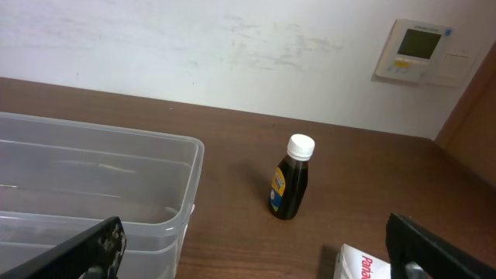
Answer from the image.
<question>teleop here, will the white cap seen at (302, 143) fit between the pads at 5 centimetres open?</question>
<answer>yes</answer>
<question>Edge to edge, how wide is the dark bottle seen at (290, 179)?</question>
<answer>4.0 centimetres</answer>
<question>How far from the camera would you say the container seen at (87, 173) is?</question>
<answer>29.6 centimetres</answer>
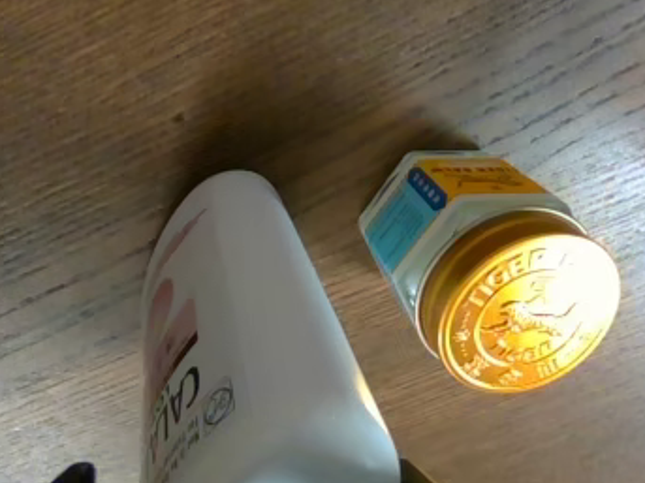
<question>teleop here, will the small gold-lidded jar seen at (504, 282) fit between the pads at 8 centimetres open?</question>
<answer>yes</answer>
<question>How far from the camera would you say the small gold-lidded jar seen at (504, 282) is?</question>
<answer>11.7 centimetres</answer>
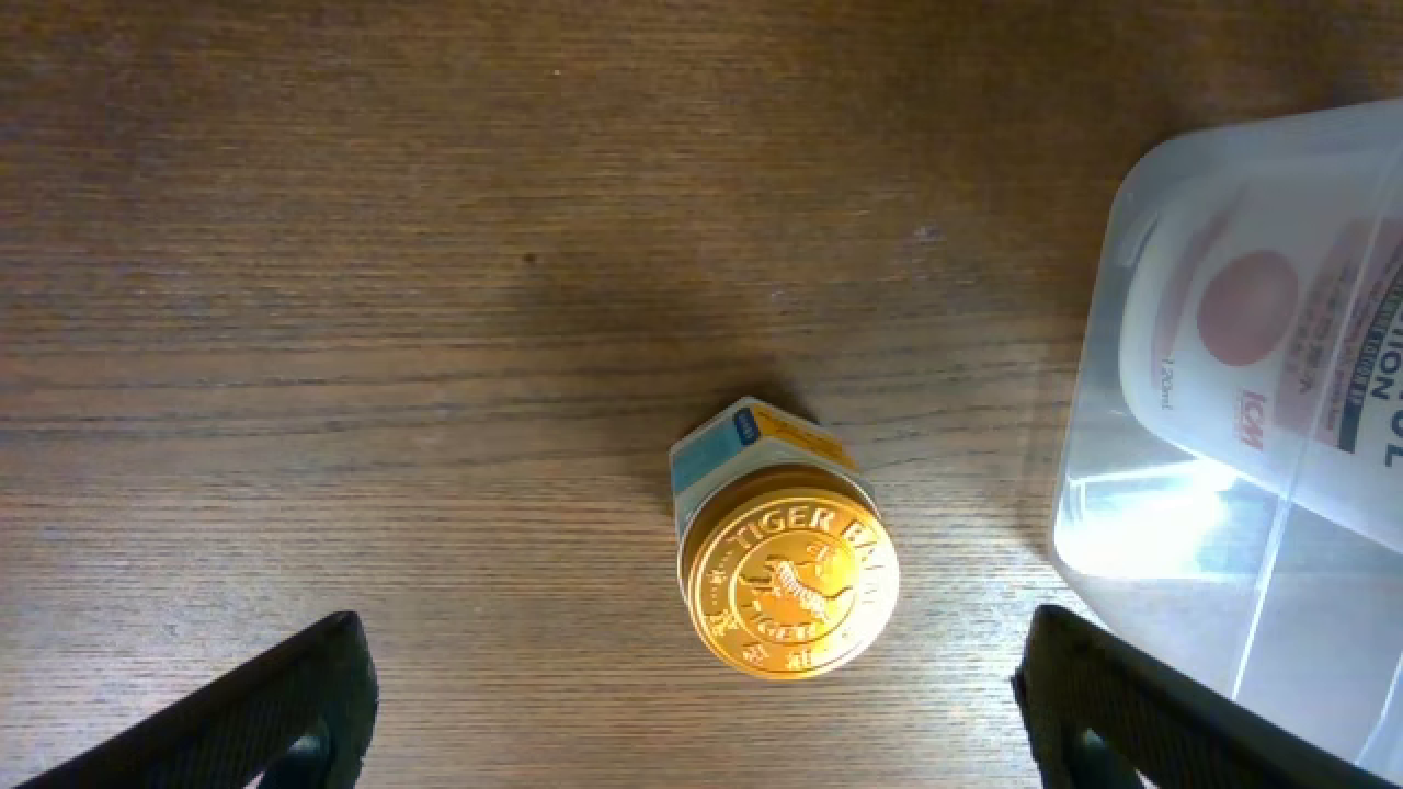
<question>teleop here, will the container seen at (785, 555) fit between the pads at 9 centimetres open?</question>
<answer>yes</answer>
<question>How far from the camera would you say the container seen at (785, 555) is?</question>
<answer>12.4 centimetres</answer>
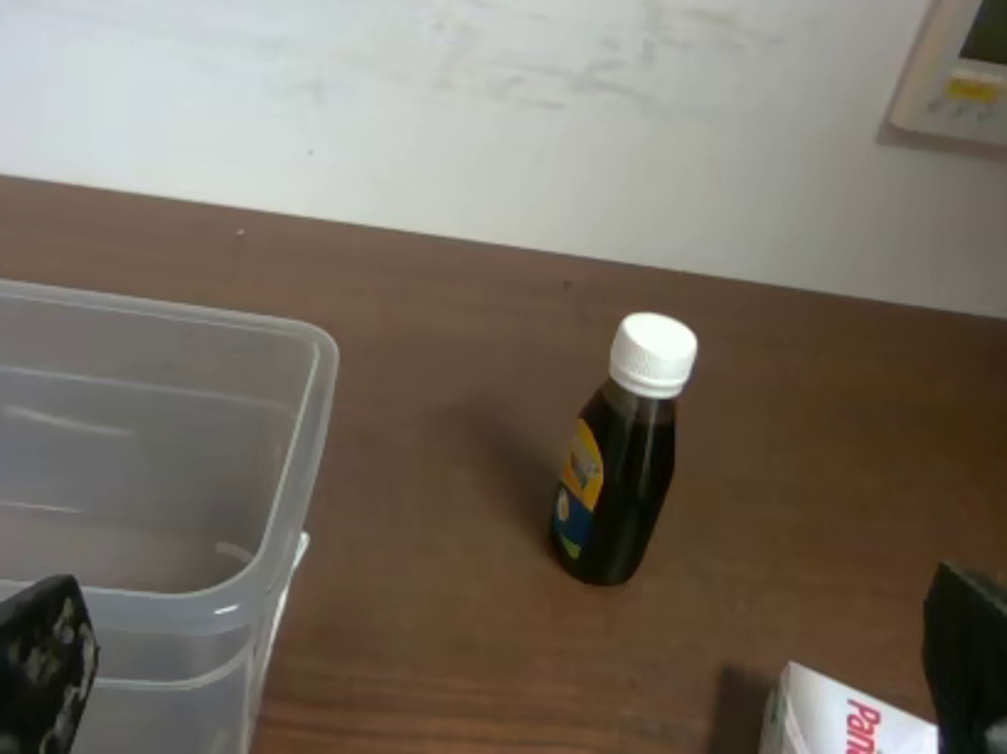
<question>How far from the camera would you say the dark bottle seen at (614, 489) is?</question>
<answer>31.3 centimetres</answer>
